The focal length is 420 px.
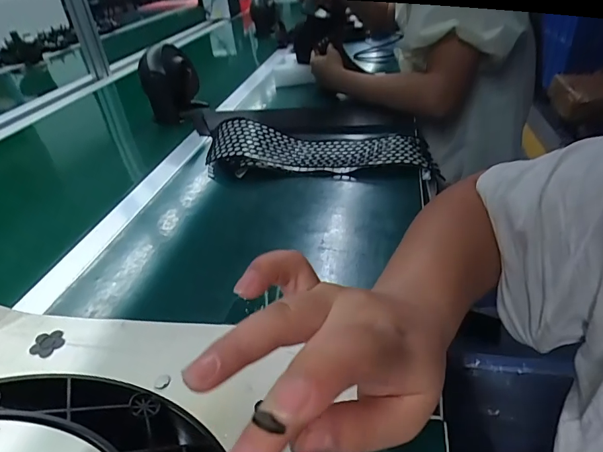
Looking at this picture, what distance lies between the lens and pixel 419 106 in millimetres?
711

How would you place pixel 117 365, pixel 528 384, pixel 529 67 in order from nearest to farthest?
pixel 117 365
pixel 528 384
pixel 529 67

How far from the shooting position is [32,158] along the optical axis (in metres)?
1.461

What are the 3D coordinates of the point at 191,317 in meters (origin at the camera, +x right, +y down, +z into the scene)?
(-0.097, 0.081, 0.371)

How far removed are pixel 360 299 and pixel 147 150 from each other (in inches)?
50.41

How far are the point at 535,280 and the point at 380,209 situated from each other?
0.775ft

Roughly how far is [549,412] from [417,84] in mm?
497

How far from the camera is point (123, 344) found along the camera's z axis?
351 mm

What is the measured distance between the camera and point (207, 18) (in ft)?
7.038

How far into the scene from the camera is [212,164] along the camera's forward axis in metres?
0.619

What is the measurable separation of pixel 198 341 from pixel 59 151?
136.5cm

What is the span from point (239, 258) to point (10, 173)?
1397mm

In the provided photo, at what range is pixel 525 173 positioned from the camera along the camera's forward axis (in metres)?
0.304

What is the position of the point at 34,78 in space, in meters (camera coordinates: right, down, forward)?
(-0.937, -0.516, 1.475)

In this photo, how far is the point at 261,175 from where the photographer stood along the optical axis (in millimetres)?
587

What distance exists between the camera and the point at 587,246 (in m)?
0.229

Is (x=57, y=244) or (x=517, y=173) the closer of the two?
(x=517, y=173)

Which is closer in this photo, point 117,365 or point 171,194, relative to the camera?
point 117,365

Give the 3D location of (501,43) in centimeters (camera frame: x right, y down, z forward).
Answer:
(31.9, -29.2, 67.1)

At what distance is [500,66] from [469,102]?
7.5 cm

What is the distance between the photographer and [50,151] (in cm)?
143.8

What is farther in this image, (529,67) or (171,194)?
(529,67)

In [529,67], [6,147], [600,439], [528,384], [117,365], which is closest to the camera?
[600,439]
